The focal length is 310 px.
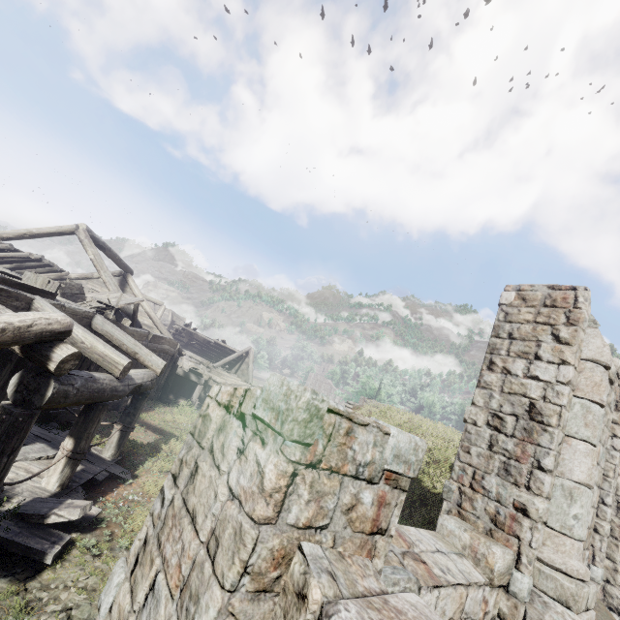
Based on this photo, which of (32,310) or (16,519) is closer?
(16,519)

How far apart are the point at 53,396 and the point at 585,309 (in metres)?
8.32

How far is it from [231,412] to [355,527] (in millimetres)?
1148

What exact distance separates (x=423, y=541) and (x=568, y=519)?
7.26 feet

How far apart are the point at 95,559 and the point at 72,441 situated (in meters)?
2.19

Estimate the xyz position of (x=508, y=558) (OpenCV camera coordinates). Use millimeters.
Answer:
(2639, 3310, 4129)

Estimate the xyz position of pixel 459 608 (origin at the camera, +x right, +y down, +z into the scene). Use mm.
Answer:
(1707, 3408, 3535)

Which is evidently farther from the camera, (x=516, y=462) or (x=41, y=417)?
(x=41, y=417)

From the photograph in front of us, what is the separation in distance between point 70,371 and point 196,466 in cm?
415

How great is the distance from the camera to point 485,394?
5.50 metres

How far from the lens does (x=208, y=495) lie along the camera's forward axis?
2021 mm

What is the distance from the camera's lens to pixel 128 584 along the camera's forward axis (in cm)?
221

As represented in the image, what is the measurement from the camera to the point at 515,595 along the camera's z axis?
4090 millimetres

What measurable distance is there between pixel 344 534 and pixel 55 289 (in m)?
8.44

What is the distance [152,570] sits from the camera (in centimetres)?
208

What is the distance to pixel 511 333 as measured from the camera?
5.65m

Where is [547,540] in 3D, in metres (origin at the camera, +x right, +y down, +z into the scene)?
(3.32, 3.21, 4.33)

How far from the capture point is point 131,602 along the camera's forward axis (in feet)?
6.82

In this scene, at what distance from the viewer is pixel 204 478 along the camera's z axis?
7.06 feet

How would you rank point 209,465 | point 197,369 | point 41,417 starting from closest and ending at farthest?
point 209,465 → point 41,417 → point 197,369

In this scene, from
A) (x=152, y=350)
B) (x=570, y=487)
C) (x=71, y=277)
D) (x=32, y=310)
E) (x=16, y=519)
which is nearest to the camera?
(x=570, y=487)

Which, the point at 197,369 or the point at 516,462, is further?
the point at 197,369

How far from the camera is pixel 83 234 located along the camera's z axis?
44.5 feet
